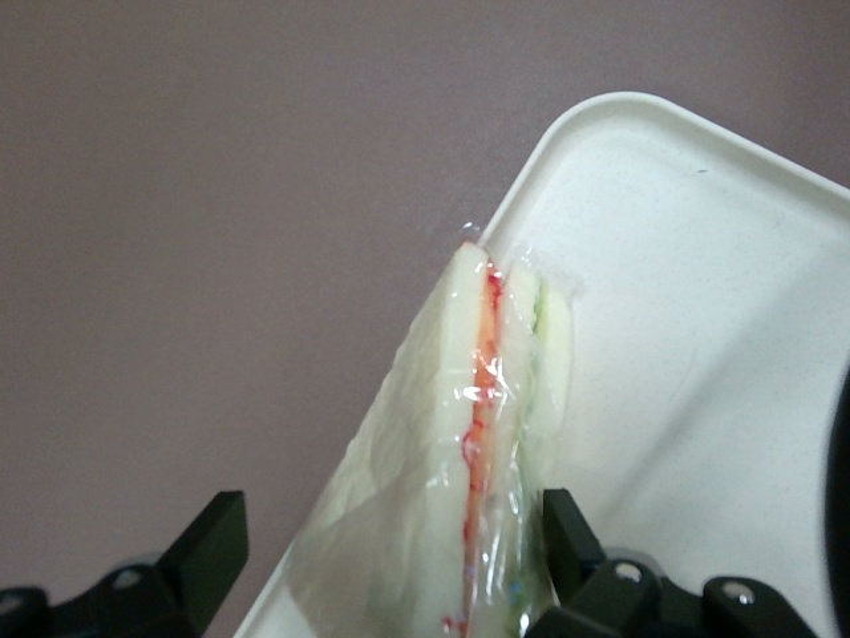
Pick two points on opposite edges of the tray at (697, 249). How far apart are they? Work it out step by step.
Physical span ≈ 17.0 cm
Opposite edges: (654, 557), (674, 105)
Apparent span = sqrt((674 - 654)^2 + (557 - 105)^2) = 452 px
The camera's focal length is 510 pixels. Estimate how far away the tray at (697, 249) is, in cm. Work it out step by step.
Depth = focal length * physical span / apparent span = 510 * 17.0 / 452 = 19.2 cm
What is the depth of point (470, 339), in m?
0.154
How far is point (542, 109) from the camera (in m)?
0.210
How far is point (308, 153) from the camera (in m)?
0.226
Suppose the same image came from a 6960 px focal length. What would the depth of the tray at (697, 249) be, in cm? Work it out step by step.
Depth = focal length * physical span / apparent span = 6960 * 17.0 / 452 = 261.8 cm
